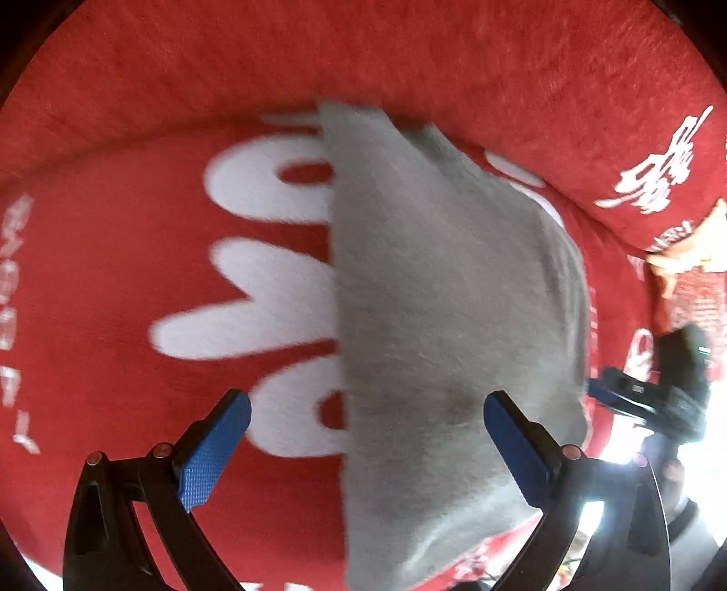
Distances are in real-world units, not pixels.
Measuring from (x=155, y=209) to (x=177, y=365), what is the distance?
0.10 metres

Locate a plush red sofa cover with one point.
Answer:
(409, 59)

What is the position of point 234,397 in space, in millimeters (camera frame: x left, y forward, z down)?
(50, 98, 37)

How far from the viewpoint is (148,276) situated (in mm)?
131

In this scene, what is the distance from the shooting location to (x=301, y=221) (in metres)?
0.17

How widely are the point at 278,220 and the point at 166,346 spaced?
0.337 feet

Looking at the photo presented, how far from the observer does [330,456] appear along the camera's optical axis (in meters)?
0.16

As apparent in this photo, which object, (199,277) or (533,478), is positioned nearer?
(533,478)

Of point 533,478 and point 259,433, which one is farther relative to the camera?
point 259,433

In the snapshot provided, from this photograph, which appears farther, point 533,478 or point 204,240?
point 204,240

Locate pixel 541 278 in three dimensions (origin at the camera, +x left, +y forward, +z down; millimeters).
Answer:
(-135, 179, -18)

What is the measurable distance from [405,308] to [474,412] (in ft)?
0.24

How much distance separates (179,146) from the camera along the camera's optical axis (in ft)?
0.46

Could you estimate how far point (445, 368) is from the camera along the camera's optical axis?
0.15 meters

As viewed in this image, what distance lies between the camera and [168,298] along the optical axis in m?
0.14

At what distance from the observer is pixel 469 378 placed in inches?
5.80

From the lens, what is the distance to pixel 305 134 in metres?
0.17

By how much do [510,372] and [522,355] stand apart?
0.02 metres
